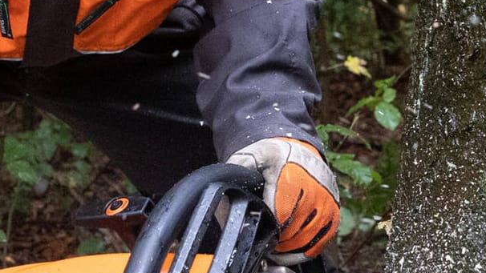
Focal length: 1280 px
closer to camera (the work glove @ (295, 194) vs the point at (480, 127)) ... The point at (480, 127)
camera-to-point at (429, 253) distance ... 3.7 feet
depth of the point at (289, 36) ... 4.8 feet
